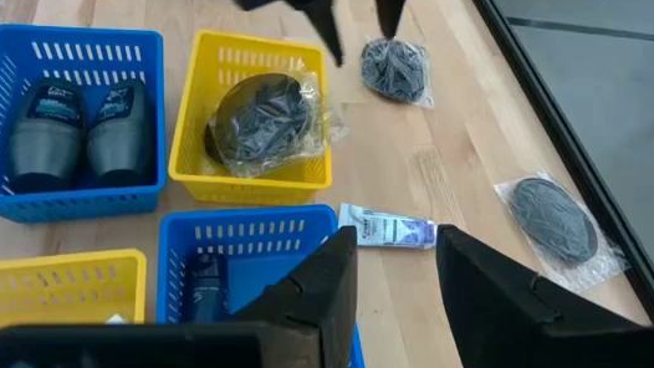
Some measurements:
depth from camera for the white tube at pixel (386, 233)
13.2in
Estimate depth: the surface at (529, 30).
88.3in
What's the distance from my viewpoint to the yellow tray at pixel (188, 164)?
12.2in
